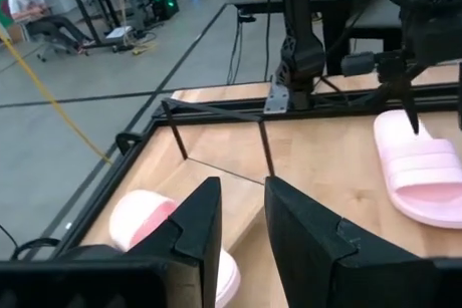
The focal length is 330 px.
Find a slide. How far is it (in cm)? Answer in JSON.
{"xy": [432, 196], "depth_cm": 44.5}
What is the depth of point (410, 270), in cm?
3.9
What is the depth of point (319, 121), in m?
0.695
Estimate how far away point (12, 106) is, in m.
3.701
